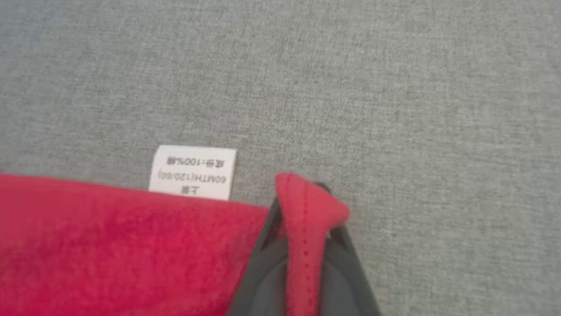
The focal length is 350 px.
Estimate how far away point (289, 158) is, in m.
0.11
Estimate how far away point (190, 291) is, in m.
0.09
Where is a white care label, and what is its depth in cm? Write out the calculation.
Pixel: (194, 171)
Endpoints: (152, 164), (233, 175)
Apparent span = sqrt((233 - 152)**2 + (175 - 164)**2) = 82 px
True span ~ 2.6 cm
Depth = focal length * true span / apparent span = 350 * 2.6 / 82 = 11.1 cm
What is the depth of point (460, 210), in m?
0.10
